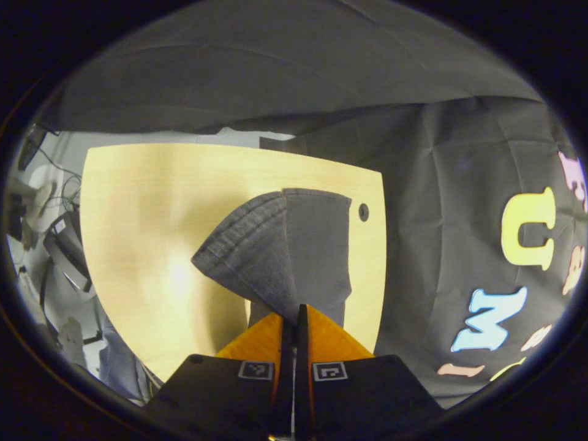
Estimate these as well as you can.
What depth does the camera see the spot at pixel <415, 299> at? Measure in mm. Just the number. 779
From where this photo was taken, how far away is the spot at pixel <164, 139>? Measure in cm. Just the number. 103.4
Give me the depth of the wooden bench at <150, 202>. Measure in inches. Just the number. 11.0
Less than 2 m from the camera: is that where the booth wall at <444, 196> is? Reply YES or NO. YES
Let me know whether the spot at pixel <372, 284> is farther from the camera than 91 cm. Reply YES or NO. NO
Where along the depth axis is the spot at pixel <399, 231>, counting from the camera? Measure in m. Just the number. 0.885
